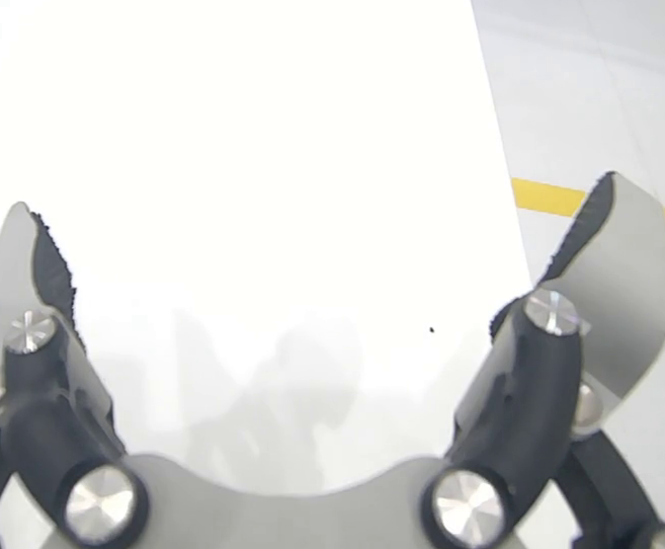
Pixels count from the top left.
Q: Now determine: the surface at (511, 425) or the surface at (78, 14), which is farther from the camera?
A: The surface at (78, 14)
Q: The surface at (157, 337) or the surface at (467, 205), which one's closer?
A: The surface at (157, 337)
Q: How far does the surface at (309, 319) lie from the point of view of this shot? Report lengths in millimeters. Roughly is fine.
A: 227 mm
Q: Estimate the camera's range to the surface at (394, 245). Report lengths in millimeters. Roughly is fine.
A: 254 mm
